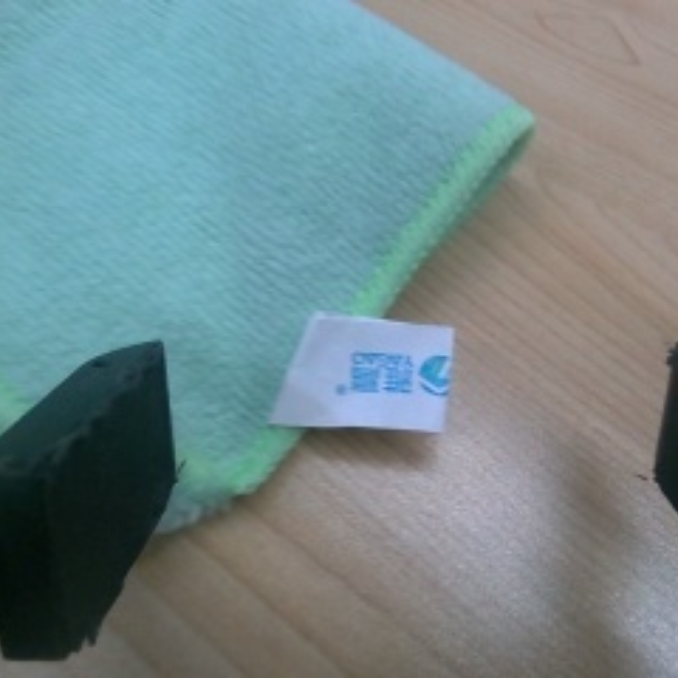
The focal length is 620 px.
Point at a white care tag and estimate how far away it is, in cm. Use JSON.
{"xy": [371, 365], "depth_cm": 11.1}
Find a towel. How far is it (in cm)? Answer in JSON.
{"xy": [179, 173], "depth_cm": 13.1}
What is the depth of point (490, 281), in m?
0.137
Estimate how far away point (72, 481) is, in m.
0.063
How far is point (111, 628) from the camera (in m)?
0.108
